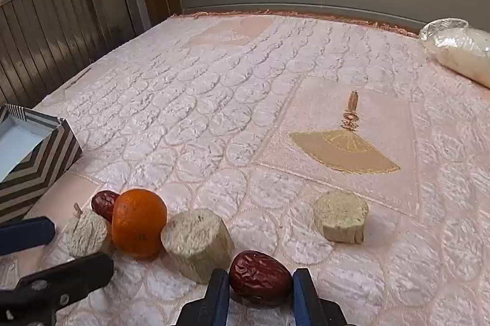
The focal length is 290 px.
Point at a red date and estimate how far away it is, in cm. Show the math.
Position in the image: (258, 279)
Edge pixels: (254, 305), (266, 255)
Span in the image = √((266 - 254)² + (305 - 255)²) = 51 px
Physical span ≈ 2.2 cm
Distance = focal length × physical span / span in the image = 290 × 2.2 / 51 = 12.5 cm
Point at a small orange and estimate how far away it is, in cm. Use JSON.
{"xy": [139, 214], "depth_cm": 12.6}
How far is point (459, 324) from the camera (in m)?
0.10
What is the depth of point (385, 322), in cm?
11.0
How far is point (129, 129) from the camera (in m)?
0.23
